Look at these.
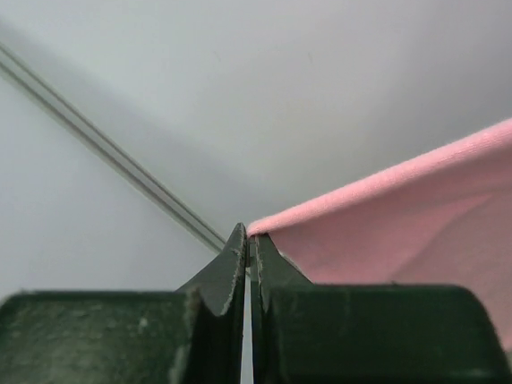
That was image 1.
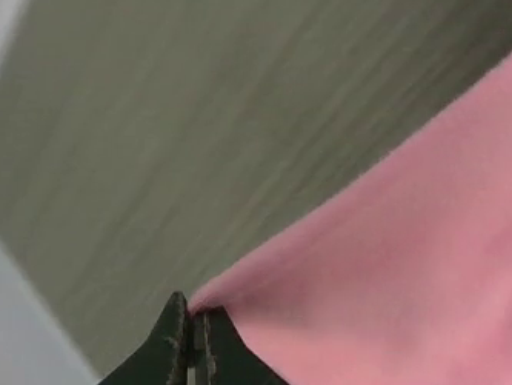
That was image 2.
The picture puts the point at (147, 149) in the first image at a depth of 66 cm.
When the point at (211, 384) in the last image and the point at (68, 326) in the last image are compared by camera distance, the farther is the point at (68, 326) in the last image.
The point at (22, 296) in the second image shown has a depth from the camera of 53 cm.
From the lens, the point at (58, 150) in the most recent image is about 45 cm away.
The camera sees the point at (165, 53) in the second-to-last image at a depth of 55 cm.
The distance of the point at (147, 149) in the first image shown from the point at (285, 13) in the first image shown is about 34 cm.
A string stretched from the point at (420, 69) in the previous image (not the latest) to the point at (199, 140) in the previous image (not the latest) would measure 42 cm.
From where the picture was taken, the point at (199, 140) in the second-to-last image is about 66 cm away.
